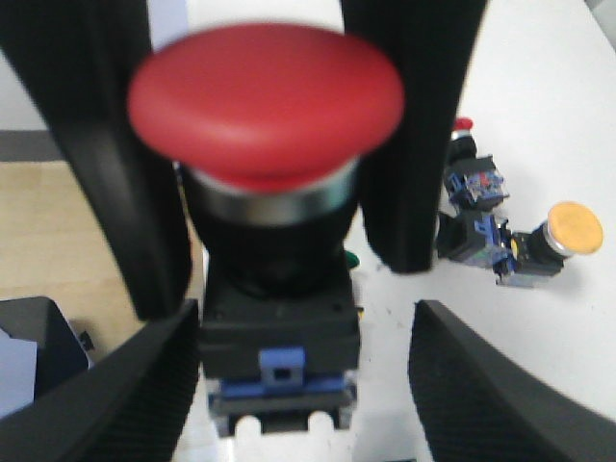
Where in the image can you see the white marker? no white marker in view
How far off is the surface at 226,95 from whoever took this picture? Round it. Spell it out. six centimetres
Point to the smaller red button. 465,126
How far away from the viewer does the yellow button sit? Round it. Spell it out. thirty-three centimetres
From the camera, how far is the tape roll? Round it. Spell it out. tape roll not found
